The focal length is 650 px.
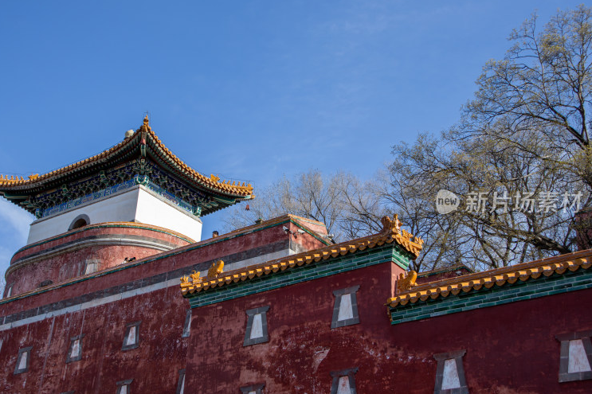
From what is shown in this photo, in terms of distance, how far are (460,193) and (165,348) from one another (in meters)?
9.36

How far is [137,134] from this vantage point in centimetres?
2211

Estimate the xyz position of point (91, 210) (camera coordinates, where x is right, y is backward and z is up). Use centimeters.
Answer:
(-747, -2377, -49)

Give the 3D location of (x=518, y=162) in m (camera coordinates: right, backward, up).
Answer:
(6.25, -18.37, 0.96)

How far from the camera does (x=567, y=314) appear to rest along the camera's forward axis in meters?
9.40

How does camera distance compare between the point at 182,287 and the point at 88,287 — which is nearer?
the point at 182,287

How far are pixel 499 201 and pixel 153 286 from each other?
973 centimetres

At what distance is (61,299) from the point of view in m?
19.5

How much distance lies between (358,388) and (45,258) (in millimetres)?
15372

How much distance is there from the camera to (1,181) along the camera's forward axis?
2577cm

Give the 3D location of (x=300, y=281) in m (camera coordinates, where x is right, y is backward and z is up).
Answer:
(0.09, -12.49, -1.62)

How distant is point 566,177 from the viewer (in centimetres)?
1756

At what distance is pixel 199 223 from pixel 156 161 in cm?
320

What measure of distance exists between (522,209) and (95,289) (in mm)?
12251

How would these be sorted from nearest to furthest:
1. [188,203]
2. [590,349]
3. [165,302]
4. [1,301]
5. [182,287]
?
[590,349] → [182,287] → [165,302] → [1,301] → [188,203]

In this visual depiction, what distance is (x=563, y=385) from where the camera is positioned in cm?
893

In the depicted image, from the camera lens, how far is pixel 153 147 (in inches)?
886

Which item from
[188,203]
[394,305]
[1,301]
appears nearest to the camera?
[394,305]

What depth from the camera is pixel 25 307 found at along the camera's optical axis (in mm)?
20324

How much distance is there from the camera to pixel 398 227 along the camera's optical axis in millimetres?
11994

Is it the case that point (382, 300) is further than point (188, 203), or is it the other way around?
point (188, 203)

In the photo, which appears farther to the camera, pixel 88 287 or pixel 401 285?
pixel 88 287

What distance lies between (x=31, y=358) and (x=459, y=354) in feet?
45.5
